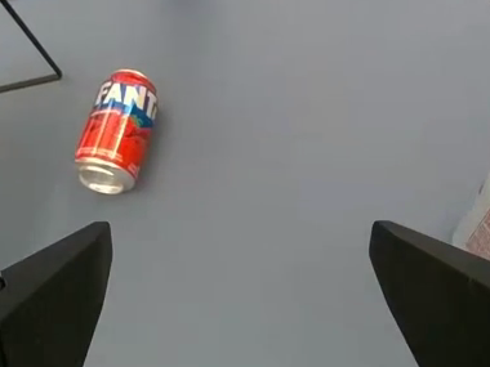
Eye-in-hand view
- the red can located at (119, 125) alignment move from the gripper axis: Left 9.1 centimeters and down 4.4 centimeters.
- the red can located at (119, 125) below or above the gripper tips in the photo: Above.
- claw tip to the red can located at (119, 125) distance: 30.9 centimeters.
